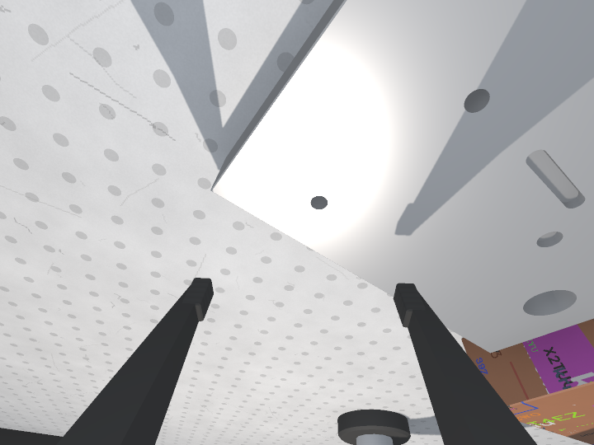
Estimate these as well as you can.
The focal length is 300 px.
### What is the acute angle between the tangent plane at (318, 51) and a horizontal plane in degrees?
0

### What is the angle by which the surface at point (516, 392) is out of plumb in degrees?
0

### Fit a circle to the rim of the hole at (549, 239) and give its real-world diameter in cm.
1

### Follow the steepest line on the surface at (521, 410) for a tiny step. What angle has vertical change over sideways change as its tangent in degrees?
0

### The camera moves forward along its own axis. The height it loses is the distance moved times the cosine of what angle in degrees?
42

